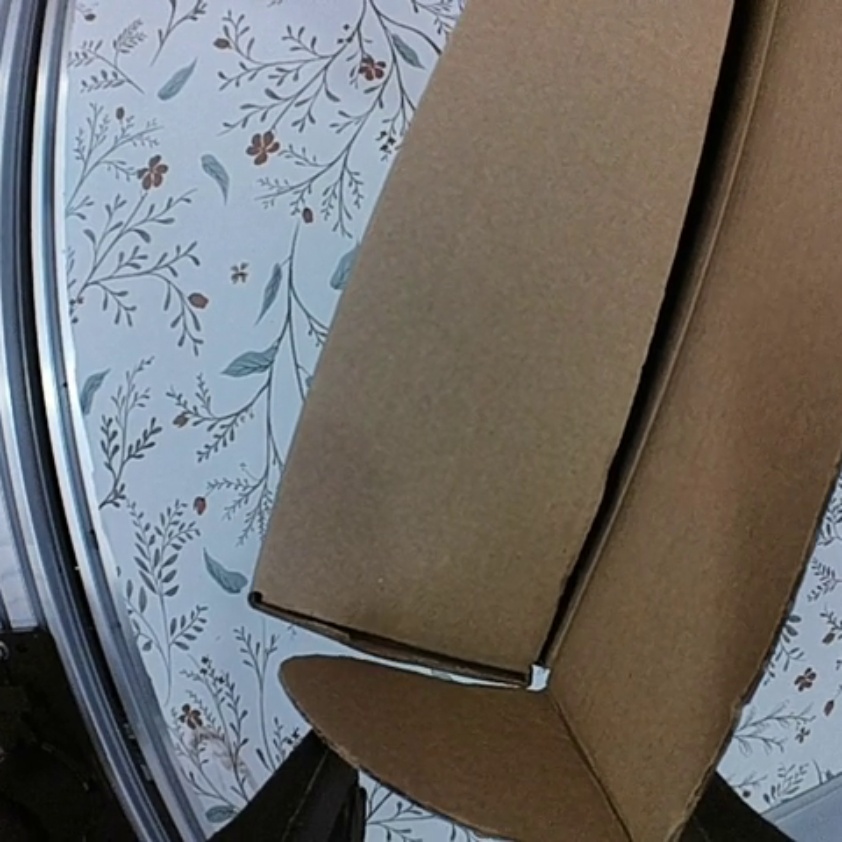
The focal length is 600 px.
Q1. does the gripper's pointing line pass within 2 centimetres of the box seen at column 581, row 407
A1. no

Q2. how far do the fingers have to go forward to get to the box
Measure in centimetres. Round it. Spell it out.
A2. four centimetres

